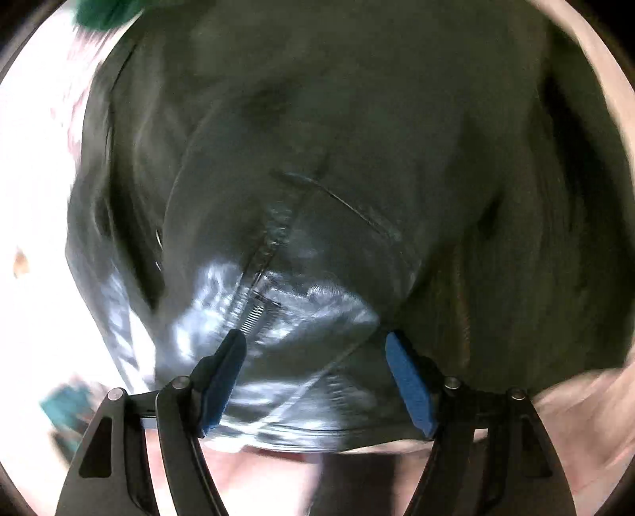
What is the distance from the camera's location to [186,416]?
0.058m

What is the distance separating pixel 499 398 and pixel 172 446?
0.329 ft

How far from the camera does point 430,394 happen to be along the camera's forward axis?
65mm

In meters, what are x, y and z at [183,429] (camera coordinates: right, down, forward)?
(-0.035, 0.041, 0.049)

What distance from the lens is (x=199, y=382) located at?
7.2 centimetres

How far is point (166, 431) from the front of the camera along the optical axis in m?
0.046

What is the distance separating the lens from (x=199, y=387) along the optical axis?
0.226ft

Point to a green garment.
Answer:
[107, 12]

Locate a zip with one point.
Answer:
[256, 297]

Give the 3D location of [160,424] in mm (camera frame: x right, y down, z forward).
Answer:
(-43, 41, 48)

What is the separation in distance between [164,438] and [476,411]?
9.0cm

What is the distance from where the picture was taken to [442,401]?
6.2 centimetres

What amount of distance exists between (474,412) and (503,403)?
0.59 inches

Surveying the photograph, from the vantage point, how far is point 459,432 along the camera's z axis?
0.047 metres

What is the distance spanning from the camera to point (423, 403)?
6.5cm
